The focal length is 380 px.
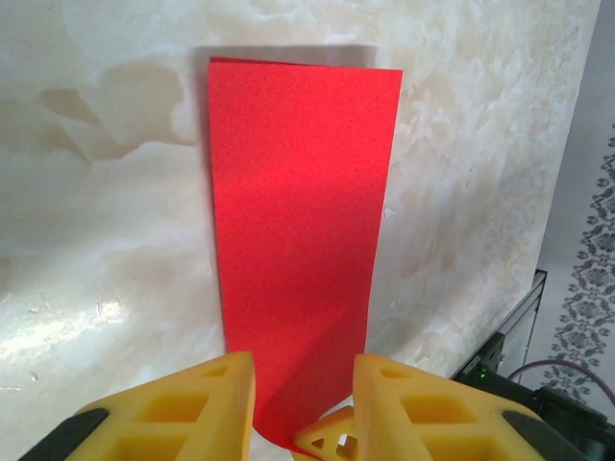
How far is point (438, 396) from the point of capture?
0.071 metres

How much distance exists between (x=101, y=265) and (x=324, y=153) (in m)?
0.100

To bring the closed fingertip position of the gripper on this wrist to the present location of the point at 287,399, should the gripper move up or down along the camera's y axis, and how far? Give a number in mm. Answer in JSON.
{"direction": "down", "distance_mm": 54}

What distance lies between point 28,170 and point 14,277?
30mm

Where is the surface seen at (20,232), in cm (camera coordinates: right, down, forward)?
(-7.6, 0.0, 10.1)

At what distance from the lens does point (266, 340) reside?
0.585 ft

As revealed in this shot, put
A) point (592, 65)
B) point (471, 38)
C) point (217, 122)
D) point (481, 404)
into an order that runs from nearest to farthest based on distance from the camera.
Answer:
1. point (481, 404)
2. point (217, 122)
3. point (471, 38)
4. point (592, 65)

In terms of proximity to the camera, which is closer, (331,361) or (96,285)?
(96,285)

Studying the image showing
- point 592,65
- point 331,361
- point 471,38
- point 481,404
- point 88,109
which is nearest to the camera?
point 481,404

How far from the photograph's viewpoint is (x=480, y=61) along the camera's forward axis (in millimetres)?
270

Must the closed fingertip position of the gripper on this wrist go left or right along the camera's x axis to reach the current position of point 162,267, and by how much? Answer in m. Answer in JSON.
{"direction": "left", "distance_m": 0.050}

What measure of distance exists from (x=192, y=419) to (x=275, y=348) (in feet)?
0.372

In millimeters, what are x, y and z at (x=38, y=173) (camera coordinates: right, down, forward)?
(-70, -16, 100)

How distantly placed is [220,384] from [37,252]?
0.230 ft

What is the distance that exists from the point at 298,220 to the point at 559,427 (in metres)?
0.368

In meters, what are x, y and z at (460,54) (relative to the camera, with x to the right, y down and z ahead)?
(0.105, -0.118, 0.246)

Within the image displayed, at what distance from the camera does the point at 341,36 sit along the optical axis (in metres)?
0.166

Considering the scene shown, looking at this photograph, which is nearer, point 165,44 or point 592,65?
point 165,44

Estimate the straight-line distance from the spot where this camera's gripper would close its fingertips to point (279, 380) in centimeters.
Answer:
10.8

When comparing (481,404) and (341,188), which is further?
(341,188)

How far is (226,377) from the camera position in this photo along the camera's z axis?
0.076 metres

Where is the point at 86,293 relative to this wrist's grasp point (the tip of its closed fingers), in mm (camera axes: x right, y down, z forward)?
(-68, -16, 23)

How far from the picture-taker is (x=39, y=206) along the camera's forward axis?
0.102 metres

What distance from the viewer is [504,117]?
1.078 ft

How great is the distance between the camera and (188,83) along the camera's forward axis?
12.3cm

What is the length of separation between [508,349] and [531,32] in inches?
17.26

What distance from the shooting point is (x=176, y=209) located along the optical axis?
0.132 m
